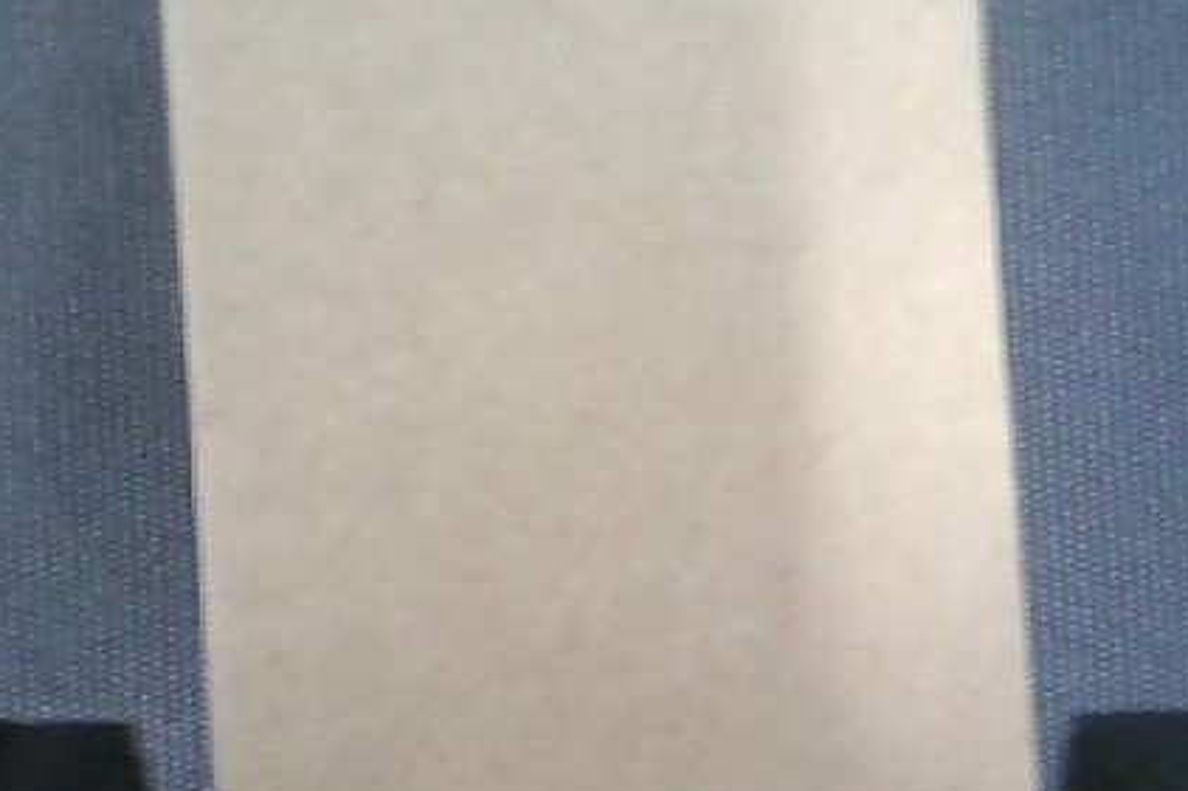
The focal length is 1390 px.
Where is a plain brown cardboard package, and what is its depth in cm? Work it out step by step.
Position in the image: (595, 474)
Endpoints: (200, 497), (1007, 442)
Apparent size = √((1007 − 200)² + (497 − 442)²) = 809 px
Real size ≈ 5.2 cm
Depth = focal length × real size / apparent size = 1390 × 5.2 / 809 = 8.9 cm
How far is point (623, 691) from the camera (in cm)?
8.8
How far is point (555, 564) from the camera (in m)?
0.09
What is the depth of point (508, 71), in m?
0.09
